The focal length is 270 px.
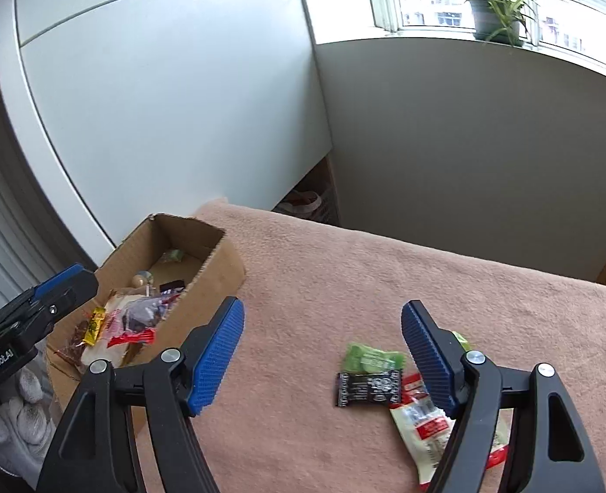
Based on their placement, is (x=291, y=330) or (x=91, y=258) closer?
(x=291, y=330)

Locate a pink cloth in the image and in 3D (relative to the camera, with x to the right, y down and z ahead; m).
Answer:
(363, 271), at (0.061, 0.025, 0.267)

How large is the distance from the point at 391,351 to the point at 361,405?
0.051 m

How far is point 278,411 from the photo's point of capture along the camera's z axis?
18.7 cm

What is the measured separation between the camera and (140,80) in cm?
28.2

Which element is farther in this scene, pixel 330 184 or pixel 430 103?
pixel 330 184

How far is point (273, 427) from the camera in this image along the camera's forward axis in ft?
0.582

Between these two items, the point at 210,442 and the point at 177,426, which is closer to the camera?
the point at 177,426

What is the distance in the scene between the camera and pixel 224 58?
0.386m

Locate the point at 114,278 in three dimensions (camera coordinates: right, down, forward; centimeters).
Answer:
(-25.4, 4.6, 29.6)

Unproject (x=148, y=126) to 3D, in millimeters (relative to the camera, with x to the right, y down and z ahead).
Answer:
(-235, -173, 324)

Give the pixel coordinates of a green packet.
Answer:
(371,358)

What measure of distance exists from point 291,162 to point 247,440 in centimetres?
58.8

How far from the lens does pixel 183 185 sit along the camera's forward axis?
1.354ft

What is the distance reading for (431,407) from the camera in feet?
0.499

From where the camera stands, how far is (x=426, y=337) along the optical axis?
0.086 m

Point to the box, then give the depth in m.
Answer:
(214, 262), 0.241 m

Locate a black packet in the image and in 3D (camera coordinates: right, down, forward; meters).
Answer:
(367, 387), at (0.047, 0.106, 0.178)

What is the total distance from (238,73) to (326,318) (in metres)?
0.459

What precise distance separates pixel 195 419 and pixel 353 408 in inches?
5.40

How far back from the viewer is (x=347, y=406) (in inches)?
7.03
